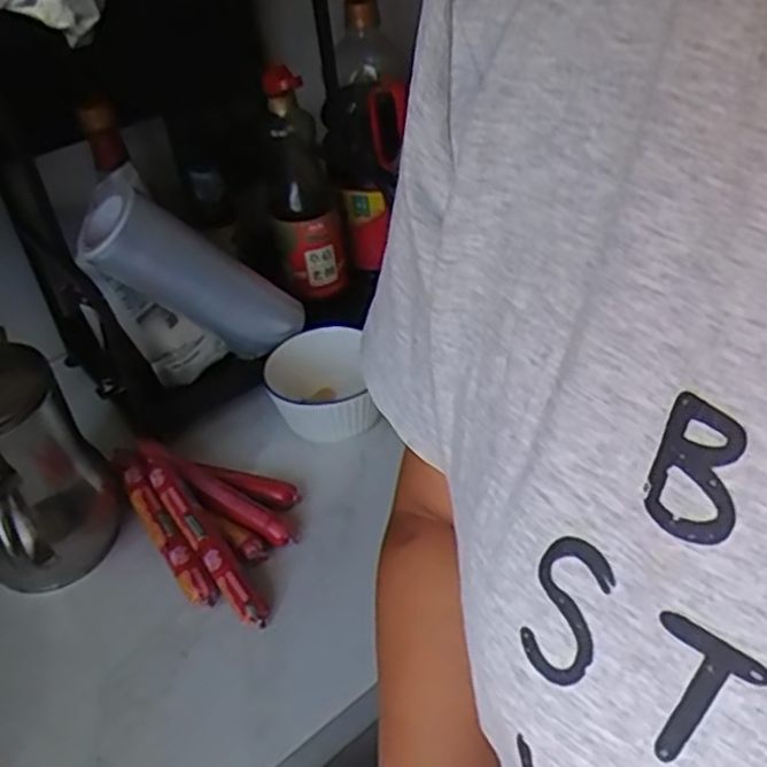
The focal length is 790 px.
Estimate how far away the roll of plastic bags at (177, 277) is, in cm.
70.8
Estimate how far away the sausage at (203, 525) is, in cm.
60.3
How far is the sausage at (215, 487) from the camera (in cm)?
63.5
